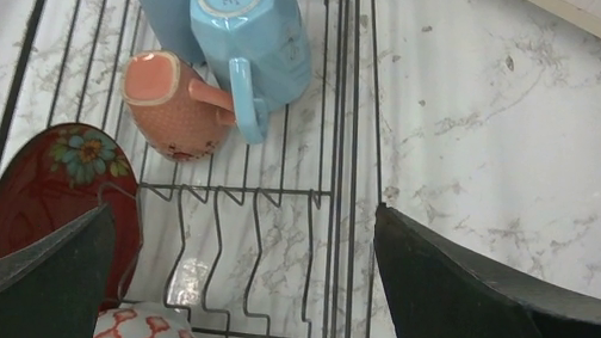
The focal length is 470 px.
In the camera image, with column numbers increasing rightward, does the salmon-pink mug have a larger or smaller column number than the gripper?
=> Smaller
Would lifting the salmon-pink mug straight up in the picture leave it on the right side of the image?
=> No
